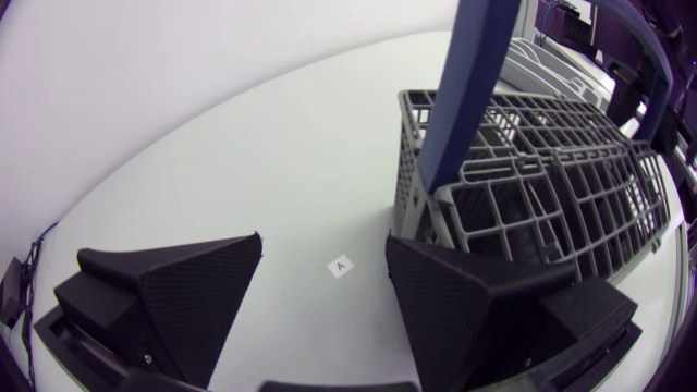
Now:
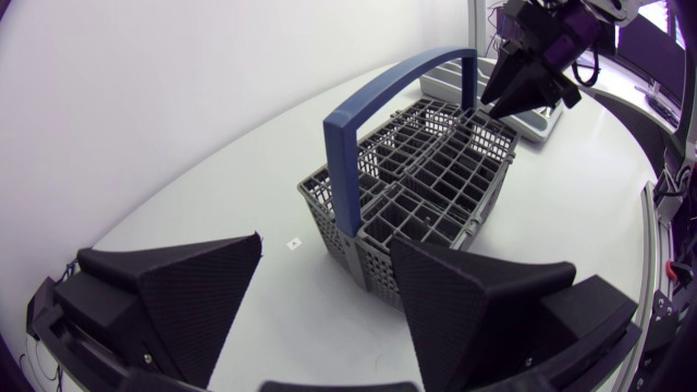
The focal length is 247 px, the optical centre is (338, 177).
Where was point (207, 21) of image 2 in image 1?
out of view
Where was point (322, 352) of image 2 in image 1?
out of view
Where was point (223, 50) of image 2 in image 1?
out of view
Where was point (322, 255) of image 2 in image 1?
[384, 291]
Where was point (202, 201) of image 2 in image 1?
[186, 177]
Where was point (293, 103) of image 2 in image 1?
[318, 57]
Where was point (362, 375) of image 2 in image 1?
out of view
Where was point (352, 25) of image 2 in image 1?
out of view
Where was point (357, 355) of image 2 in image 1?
out of view
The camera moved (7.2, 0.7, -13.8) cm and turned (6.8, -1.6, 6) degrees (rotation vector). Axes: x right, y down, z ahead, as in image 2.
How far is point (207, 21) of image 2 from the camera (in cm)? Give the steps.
Same point in image 1: out of view, so can't triangulate
Depth by eye ≈ 41.8 cm
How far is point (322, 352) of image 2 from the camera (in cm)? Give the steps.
Same point in image 1: out of view, so can't triangulate
Depth by eye ≈ 21.2 cm
